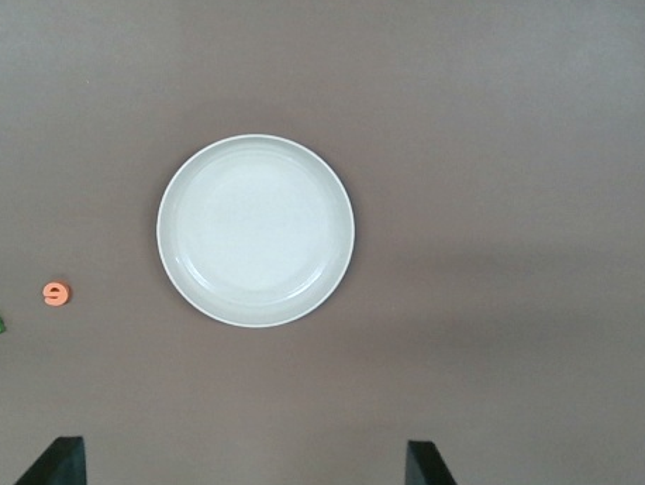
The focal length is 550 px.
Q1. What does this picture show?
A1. It shows an overhead view of a plain surface from a gripper's camera, with tableware and a small colourful piece lying on it.

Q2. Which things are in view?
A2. A pale round plate, a small orange character-shaped piece, a sliver of something green and two dark gripper fingers are in view.

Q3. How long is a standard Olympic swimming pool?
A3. 50 metres

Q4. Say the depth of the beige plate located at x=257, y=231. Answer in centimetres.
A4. 56.7 centimetres

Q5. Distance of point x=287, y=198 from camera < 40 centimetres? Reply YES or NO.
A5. NO

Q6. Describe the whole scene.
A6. A round, pale plate sits empty on a plain grey-brown surface, seen from above. To its left is a small orange piece shaped like a rounded letter or number, with a bit of something green at the left edge. Two dark gripper fingers poke in along the bottom of the view.

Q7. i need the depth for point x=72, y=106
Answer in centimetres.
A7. 52.4 centimetres

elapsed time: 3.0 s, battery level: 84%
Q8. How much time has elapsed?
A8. 3.0 s

